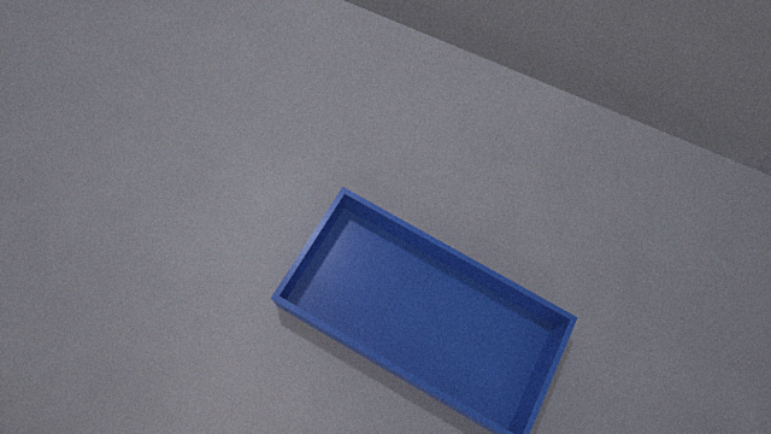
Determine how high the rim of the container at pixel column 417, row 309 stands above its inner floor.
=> 0.026 m
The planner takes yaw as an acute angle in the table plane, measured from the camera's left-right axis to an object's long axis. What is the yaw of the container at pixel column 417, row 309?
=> 29 degrees
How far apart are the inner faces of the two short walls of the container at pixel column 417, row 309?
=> 0.155 m
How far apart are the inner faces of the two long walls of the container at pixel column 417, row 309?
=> 0.073 m
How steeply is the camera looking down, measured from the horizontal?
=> 71 degrees
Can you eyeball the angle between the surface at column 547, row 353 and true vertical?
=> 1 degree
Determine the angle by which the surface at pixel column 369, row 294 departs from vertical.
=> 90 degrees
